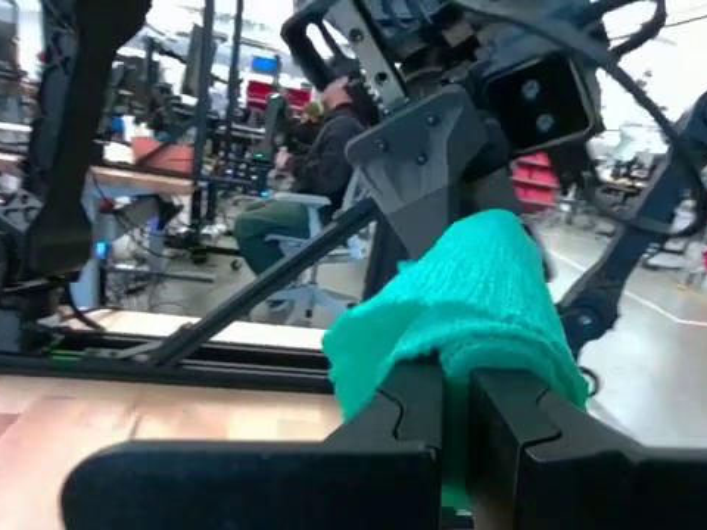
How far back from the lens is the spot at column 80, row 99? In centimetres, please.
43.1 cm.
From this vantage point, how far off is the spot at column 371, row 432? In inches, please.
2.4 in.
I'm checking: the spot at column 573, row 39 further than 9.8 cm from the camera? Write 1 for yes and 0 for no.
1
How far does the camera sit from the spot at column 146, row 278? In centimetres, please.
270.1 cm.
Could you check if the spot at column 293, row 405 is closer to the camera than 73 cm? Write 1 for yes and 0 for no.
1
